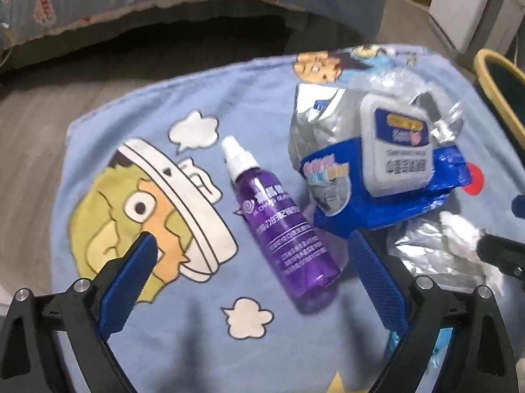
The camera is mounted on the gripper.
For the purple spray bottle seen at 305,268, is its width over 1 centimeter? yes
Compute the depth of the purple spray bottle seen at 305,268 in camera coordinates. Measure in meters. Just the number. 0.132
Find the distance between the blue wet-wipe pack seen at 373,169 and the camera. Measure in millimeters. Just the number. 130
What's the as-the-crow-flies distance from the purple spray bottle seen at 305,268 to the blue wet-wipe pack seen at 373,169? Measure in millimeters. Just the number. 70
